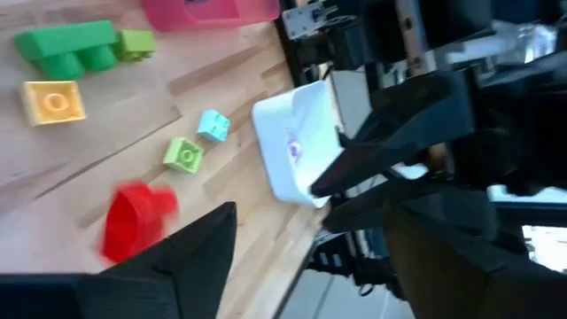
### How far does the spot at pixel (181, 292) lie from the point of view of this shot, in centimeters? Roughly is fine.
6 cm from the camera.

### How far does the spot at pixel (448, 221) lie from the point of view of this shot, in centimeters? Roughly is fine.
14 cm from the camera.

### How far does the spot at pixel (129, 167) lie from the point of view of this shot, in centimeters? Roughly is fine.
29 cm from the camera.

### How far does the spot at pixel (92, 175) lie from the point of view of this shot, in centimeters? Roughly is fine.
26 cm from the camera.

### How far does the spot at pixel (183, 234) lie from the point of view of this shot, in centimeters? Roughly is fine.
8 cm from the camera.

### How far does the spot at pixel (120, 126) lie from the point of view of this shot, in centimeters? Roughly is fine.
29 cm from the camera.

